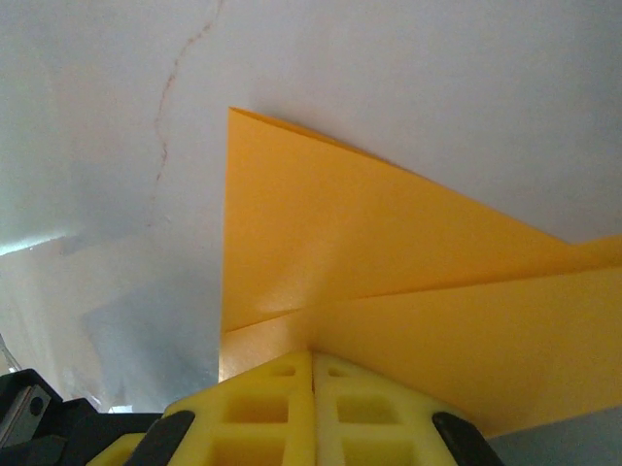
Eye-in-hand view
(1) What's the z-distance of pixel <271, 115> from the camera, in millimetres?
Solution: Maybe 76 mm.
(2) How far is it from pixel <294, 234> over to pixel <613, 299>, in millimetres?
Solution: About 53 mm.
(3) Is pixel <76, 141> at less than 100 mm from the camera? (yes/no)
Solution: no
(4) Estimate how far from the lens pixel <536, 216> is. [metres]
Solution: Looks like 0.052 m.
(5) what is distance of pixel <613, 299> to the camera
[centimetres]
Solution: Pixel <613, 299> sits about 4.9 cm away.
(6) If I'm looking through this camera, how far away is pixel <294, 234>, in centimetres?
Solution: It's about 7.9 cm away.
